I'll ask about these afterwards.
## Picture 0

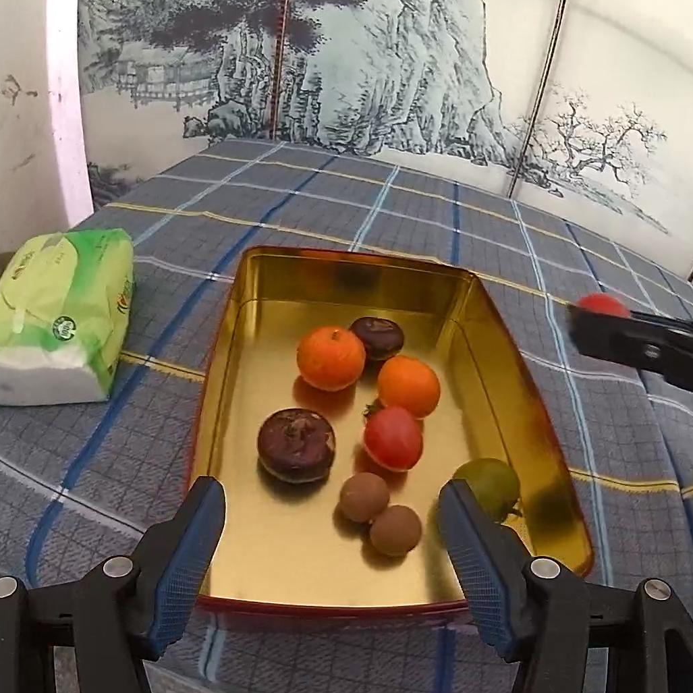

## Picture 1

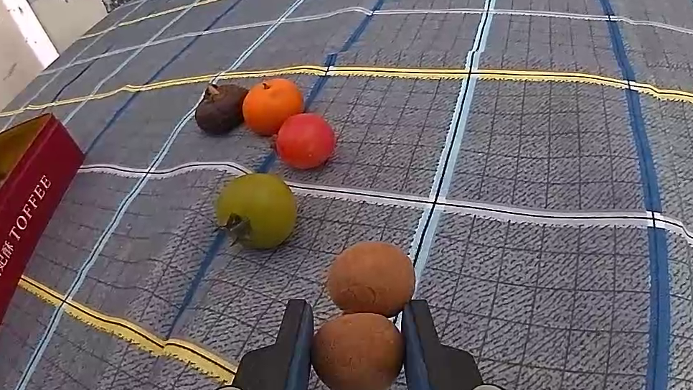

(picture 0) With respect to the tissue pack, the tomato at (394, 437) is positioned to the right in the frame.
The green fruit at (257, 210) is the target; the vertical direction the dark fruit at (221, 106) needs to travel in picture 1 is down.
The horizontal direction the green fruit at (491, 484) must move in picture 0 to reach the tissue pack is left.
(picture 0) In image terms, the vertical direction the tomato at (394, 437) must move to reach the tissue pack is up.
